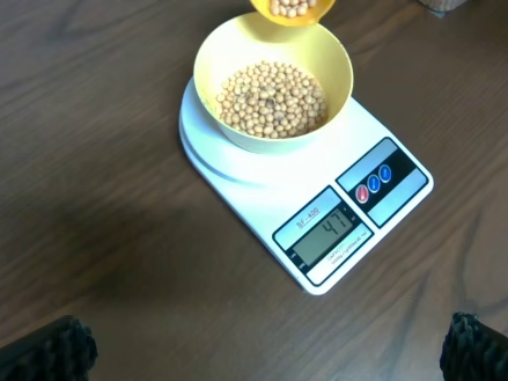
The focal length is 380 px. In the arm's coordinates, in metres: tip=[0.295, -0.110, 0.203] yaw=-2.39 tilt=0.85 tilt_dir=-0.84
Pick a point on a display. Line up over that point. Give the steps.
Display: pixel (323, 236)
Spot straight below the gripper: (264, 356)
Gap right in the image ≈ 0.046 m
Gap up in the image ≈ 0.090 m
Image right, in the arm's axes = (cos(yaw), sin(yaw)) = (cos(-2.39), sin(-2.39)) = (-0.731, -0.683)
Image up, in the arm's axes = (-sin(yaw), cos(yaw)) = (0.683, -0.731)
Move = gap right · image right + gap up · image up = 0.046 · (-0.731, -0.683) + 0.090 · (0.683, -0.731) = (0.028, -0.097) m
Goal = tip + move = (0.295, -0.110) + (0.028, -0.097) = (0.323, -0.207) m
Distance to move = √(0.028² + (-0.097)²) = 0.101 m
Lined up before the move (within 0.02 m)? 0.101 ≥ 0.02, so no
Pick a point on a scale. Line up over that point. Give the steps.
Scale: pixel (321, 198)
Spot straight below the gripper: (264, 356)
Gap right in the image ≈ 0.045 m
Gap up in the image ≈ 0.121 m
Image right, in the arm's axes = (cos(yaw), sin(yaw)) = (cos(-2.39), sin(-2.39)) = (-0.731, -0.683)
Image up, in the arm's axes = (-sin(yaw), cos(yaw)) = (0.683, -0.731)
Move = gap right · image right + gap up · image up = 0.045 · (-0.731, -0.683) + 0.121 · (0.683, -0.731) = (0.050, -0.119) m
Goal = tip + move = (0.295, -0.110) + (0.050, -0.119) = (0.345, -0.229) m
Distance to move = √(0.050² + (-0.119)²) = 0.129 m
Lined up before the move (within 0.02 m)? 0.129 ≥ 0.02, so no
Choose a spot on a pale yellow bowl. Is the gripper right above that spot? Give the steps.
Pale yellow bowl: pixel (249, 41)
Spot straight below the gripper: (264, 356)
Gap right in the image ≈ -0.016 m
Gap up in the image ≈ 0.242 m
Image right, in the arm's axes = (cos(yaw), sin(yaw)) = (cos(-2.39), sin(-2.39)) = (-0.731, -0.683)
Image up, in the arm's axes = (-sin(yaw), cos(yaw)) = (0.683, -0.731)
Move = gap right · image right + gap up · image up = -0.016 · (-0.731, -0.683) + 0.242 · (0.683, -0.731) = (0.177, -0.166) m
Goal = tip + move = (0.295, -0.110) + (0.177, -0.166) = (0.472, -0.276) m
Distance to move = √(0.177² + (-0.166)²) = 0.243 m
Lined up (within 0.02 m)? 0.243 ≥ 0.02, so no
